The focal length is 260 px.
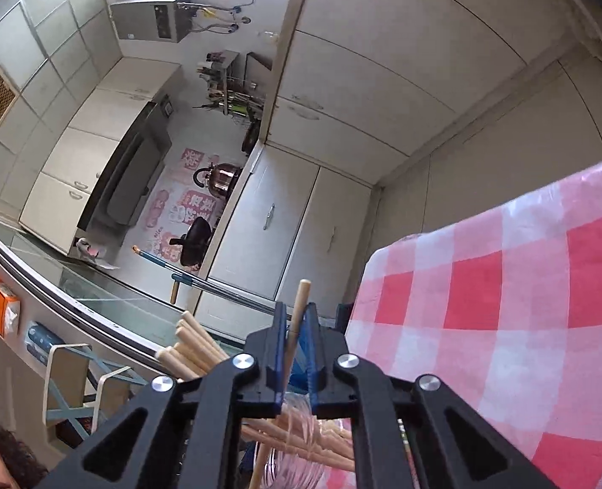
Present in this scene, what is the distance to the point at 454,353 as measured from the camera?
6.21 inches

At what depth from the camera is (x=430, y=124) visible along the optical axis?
876 millimetres

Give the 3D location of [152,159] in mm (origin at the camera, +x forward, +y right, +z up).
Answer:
(1577, -1054, 616)

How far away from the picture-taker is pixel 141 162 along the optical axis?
56.89 inches

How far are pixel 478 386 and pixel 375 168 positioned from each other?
130.7 centimetres

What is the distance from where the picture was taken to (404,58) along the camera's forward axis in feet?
2.10

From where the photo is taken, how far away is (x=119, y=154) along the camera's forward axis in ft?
3.94

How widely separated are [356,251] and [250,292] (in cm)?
60.2

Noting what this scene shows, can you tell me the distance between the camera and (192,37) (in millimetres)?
1199

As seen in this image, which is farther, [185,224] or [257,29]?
[185,224]

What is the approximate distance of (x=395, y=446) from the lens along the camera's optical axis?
45 millimetres

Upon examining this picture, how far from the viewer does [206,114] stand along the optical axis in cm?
178.7

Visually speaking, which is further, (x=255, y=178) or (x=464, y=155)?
(x=255, y=178)

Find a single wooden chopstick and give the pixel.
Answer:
[298,307]

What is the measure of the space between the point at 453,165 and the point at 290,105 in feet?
2.41

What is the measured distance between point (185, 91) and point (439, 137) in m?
1.88

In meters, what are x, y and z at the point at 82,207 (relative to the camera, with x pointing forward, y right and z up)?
(1.157, -1.320, 0.230)

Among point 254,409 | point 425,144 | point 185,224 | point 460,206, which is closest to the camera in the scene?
point 254,409
